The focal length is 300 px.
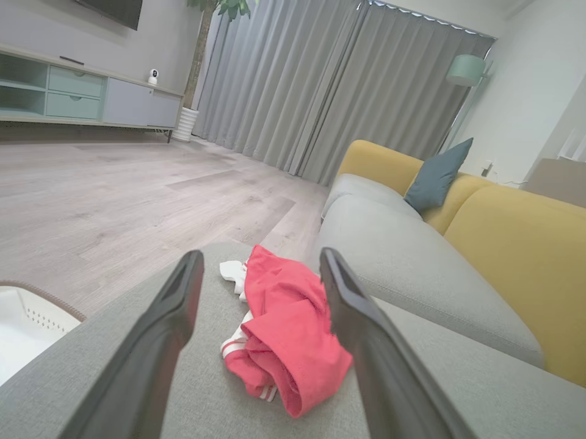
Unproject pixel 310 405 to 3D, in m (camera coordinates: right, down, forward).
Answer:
(0.014, 0.152, 0.238)

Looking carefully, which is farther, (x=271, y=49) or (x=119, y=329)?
(x=271, y=49)

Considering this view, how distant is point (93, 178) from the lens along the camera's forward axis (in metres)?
1.48

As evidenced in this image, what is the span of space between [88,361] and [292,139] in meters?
3.79

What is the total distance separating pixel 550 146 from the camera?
1.73 m

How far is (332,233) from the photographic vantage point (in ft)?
3.36

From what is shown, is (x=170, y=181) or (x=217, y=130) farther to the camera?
(x=217, y=130)

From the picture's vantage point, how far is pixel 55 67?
1563 millimetres

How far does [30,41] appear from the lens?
1.67m

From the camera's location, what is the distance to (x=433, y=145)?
11.995 ft

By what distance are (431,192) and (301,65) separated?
8.299 ft

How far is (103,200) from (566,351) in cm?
167.4

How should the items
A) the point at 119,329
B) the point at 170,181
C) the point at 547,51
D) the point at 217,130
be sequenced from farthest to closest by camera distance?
the point at 217,130 > the point at 547,51 > the point at 170,181 > the point at 119,329

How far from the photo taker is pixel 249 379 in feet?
0.83

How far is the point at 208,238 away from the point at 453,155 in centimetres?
155.5

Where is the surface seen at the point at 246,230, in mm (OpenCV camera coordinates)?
(-252, 61, 1594)

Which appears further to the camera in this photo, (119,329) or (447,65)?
(447,65)

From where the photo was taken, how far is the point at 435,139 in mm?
3642

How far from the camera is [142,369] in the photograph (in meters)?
0.06

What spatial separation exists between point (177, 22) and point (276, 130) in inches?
62.05

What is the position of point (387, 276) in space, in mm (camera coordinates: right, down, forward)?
(229, 139, 747)

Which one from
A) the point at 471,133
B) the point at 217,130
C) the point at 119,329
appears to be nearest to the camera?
the point at 119,329

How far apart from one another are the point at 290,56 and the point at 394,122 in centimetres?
146.8
